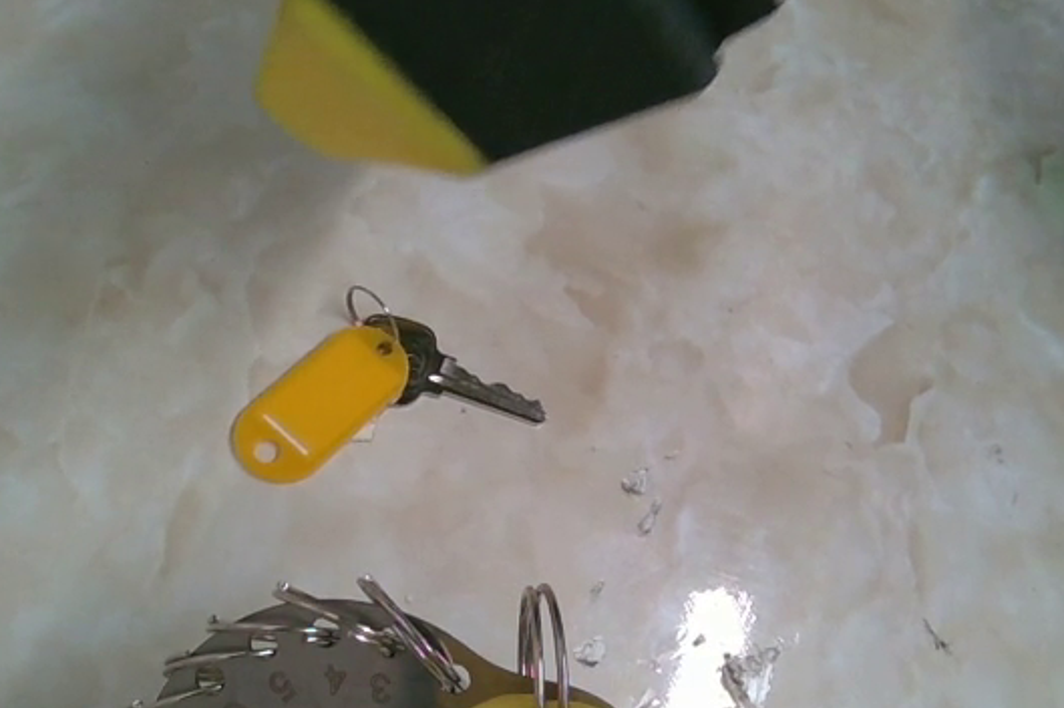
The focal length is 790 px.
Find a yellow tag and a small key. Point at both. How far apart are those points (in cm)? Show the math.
Yellow tag: pixel (350, 377), depth ≈ 19.7 cm
Small key: pixel (435, 371), depth ≈ 20.7 cm
Difference in the image plane ≈ 2.0 cm
Depth difference = 20.7 - 19.7 = 1.0 cm
Distance = √(difference in the image plane² + depth difference²) = √(2.0² + 1.0²) = 2.2 cm
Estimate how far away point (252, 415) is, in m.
0.188
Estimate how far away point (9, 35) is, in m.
0.212
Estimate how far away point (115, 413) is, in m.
0.181
